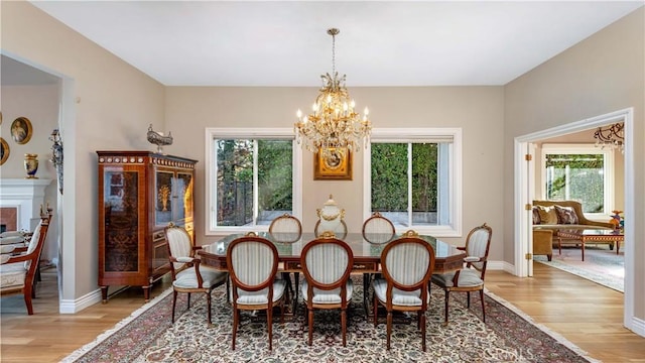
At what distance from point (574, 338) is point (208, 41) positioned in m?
4.52

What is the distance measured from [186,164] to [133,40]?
5.34ft

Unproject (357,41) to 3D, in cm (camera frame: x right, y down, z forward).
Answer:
(38, -151, 324)

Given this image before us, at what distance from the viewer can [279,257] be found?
2.51 metres

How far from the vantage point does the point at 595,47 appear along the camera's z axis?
3.09 metres

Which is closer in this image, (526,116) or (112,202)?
(112,202)

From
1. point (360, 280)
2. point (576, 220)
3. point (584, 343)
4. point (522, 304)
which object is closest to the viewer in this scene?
point (584, 343)

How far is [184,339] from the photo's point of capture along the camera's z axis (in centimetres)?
255

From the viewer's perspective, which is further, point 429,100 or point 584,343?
point 429,100

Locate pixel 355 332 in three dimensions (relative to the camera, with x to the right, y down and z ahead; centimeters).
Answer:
(29, 133, 265)

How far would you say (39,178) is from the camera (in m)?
4.46

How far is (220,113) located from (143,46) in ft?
4.90

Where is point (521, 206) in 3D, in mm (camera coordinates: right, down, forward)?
(2895, 359, 4352)

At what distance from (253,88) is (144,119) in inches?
64.3

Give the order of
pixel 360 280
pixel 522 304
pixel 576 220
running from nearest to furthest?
1. pixel 522 304
2. pixel 360 280
3. pixel 576 220

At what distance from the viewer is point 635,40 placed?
267 cm

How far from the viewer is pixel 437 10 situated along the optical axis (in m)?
2.65

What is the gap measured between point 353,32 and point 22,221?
17.4 feet

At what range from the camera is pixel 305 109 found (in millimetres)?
4707

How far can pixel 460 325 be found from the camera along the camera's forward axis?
111 inches

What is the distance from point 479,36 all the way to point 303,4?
1.88 metres

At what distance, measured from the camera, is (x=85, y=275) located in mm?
3223

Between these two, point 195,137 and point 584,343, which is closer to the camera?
point 584,343
